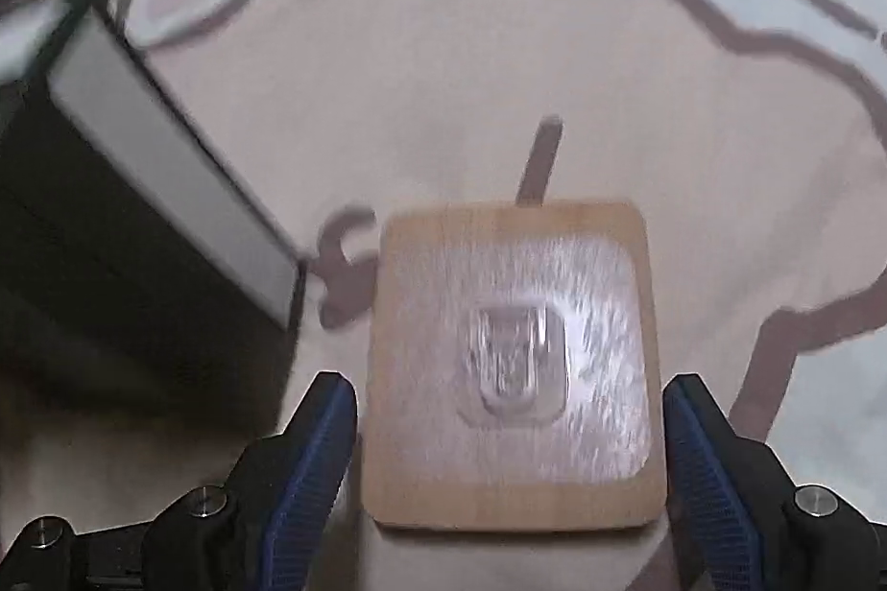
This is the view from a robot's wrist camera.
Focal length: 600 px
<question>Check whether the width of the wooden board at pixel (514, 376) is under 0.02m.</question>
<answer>No.</answer>
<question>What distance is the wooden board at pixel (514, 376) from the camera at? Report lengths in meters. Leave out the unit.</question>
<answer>0.111</answer>
